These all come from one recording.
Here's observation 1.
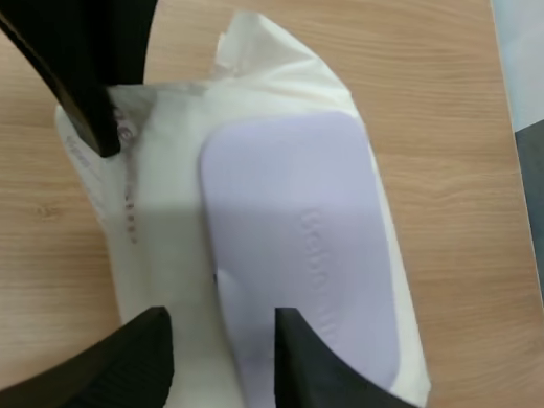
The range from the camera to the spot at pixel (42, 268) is 0.180 metres.
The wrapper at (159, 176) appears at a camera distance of 0.127 metres.
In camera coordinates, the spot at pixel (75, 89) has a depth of 0.113 metres.
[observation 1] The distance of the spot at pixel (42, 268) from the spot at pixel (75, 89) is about 0.102 metres.
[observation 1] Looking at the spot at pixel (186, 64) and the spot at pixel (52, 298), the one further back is the spot at pixel (186, 64).
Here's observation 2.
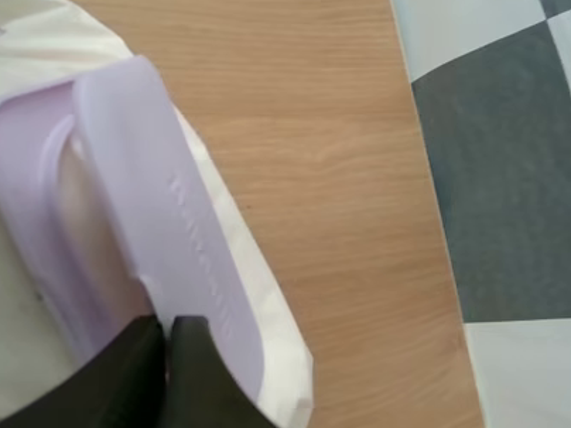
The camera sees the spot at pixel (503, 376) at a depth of 0.330 metres.
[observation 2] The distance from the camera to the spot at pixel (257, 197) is 0.281 metres.
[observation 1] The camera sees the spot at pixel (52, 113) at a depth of 0.200 metres.
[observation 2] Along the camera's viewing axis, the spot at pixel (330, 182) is 0.308 metres out.
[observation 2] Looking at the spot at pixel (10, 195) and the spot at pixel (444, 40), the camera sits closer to the spot at pixel (10, 195).
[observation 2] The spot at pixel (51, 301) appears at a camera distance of 0.112 metres.
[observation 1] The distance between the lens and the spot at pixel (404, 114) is 0.289 metres.
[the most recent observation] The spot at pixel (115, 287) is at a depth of 0.116 metres.
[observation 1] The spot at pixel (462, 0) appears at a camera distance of 0.334 metres.
